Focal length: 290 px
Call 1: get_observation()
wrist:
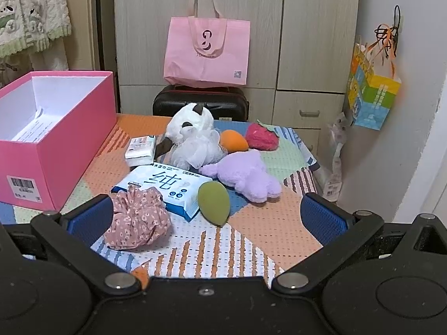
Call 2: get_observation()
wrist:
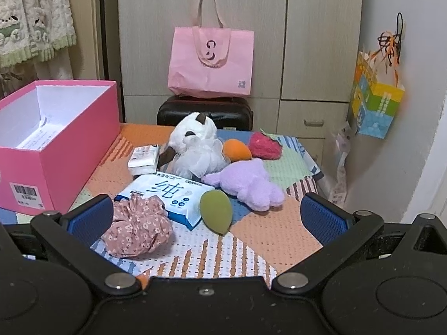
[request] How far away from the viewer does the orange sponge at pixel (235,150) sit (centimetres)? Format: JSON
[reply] {"answer_cm": 47.7}
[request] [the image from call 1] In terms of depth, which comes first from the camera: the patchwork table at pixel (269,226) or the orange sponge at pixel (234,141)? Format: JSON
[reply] {"answer": "patchwork table"}
